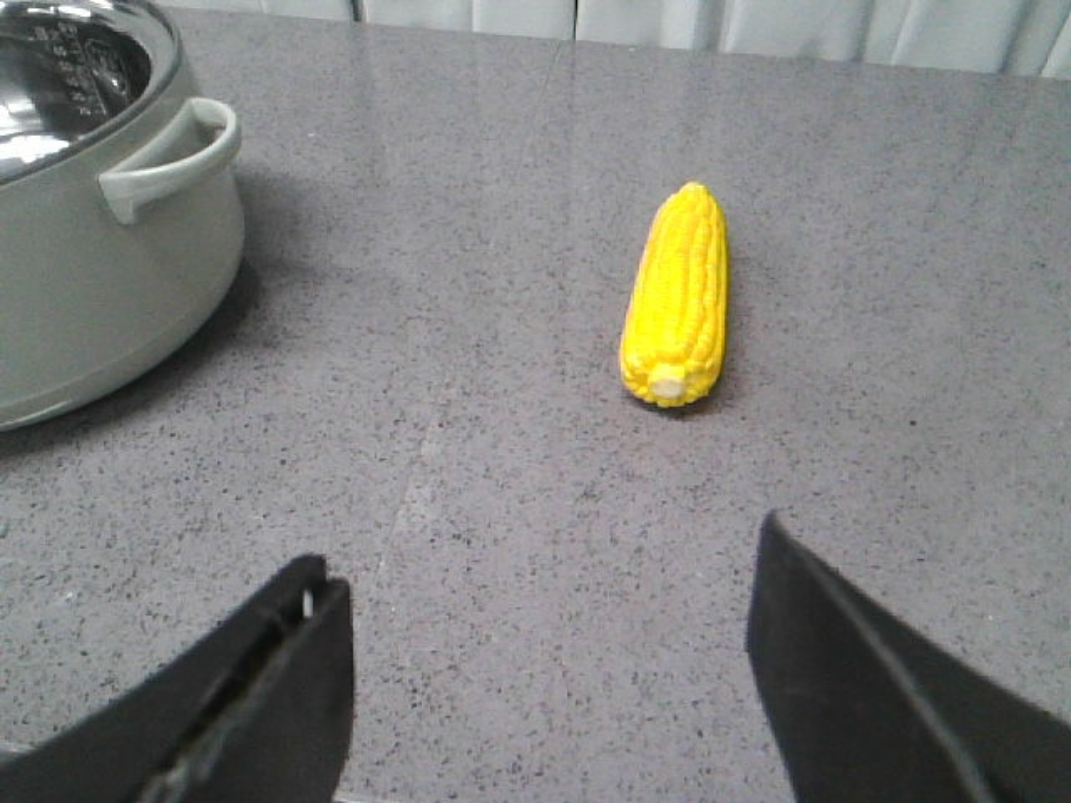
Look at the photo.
<question>Grasp planning: width of the bright yellow corn cob @ (675,322)? Roughly is fine.</question>
<answer>5 cm</answer>
<question>If you measured straight from the bright yellow corn cob @ (675,322) to the pot @ (121,208) with a ruler, what would you get? Roughly is fine.</question>
<answer>25 cm</answer>
